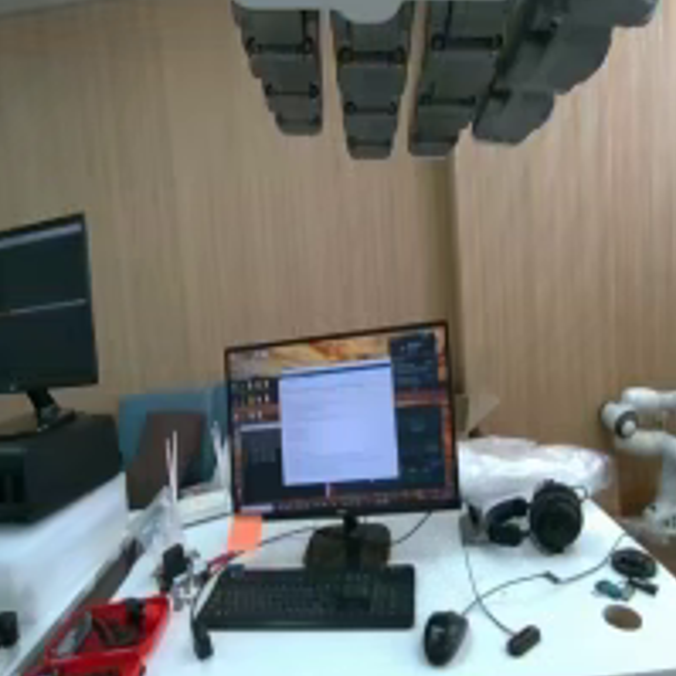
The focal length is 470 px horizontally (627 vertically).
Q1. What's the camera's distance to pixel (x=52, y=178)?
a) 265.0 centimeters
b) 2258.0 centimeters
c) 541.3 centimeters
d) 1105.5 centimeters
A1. a

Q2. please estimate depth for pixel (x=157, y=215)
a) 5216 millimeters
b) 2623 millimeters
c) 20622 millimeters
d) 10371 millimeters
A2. b

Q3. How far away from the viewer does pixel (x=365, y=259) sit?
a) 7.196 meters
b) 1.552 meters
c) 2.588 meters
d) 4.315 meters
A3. c

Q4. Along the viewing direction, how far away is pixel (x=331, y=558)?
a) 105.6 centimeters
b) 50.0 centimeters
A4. a

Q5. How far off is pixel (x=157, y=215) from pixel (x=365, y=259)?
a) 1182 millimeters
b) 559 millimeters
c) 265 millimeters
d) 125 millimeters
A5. a

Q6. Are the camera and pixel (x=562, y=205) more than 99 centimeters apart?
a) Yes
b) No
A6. a

